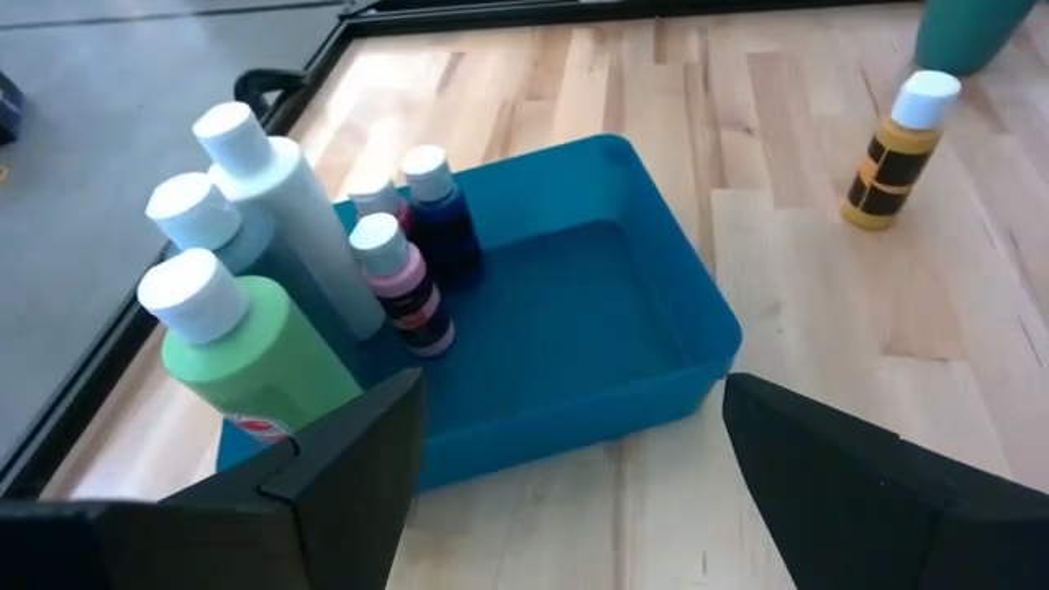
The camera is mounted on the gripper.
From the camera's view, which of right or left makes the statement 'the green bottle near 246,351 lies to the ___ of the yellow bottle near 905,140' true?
left
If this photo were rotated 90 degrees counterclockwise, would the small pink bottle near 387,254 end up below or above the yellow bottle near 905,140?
below
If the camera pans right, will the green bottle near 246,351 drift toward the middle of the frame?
no
